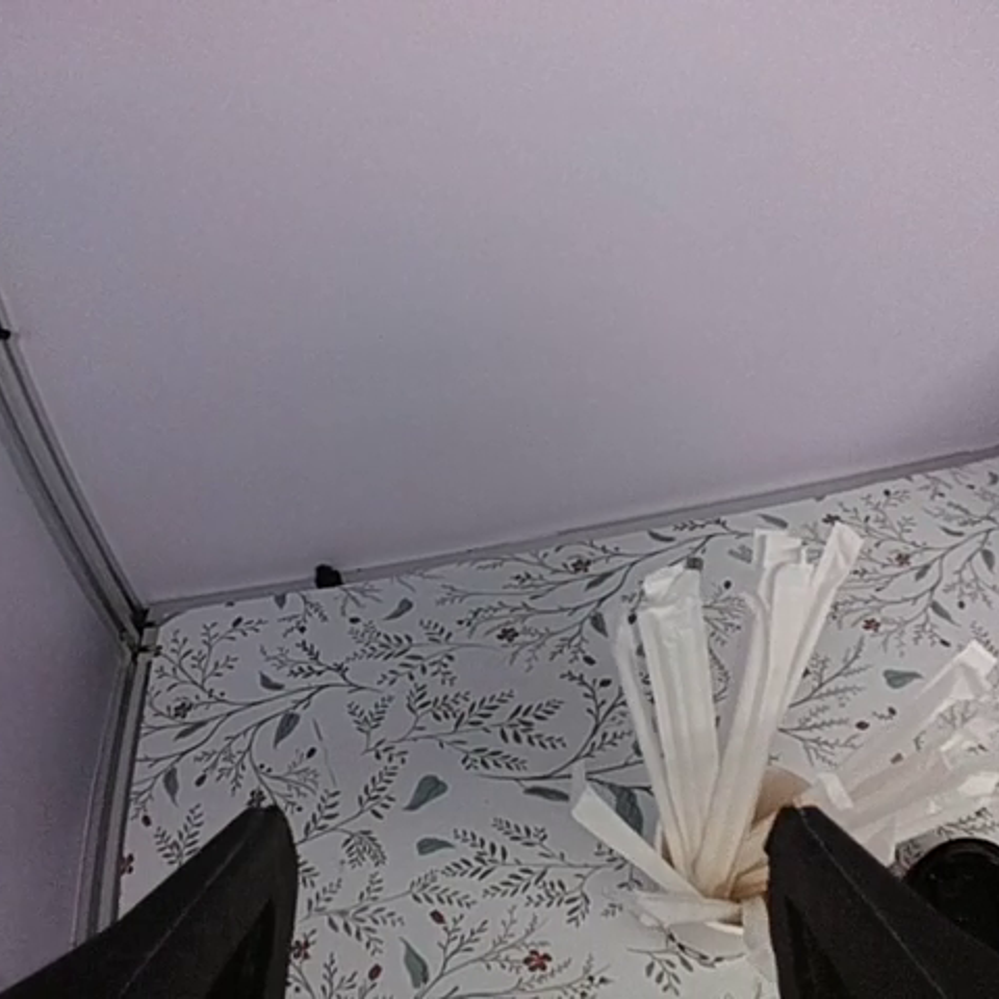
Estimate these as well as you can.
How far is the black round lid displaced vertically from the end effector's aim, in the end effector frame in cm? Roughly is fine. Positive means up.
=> -26
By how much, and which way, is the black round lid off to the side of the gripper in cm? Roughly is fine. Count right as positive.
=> 26
